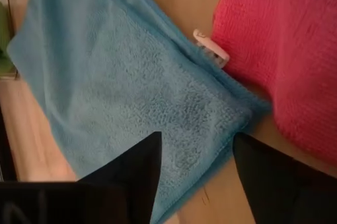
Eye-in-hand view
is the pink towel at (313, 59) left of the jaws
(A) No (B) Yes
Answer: (A)
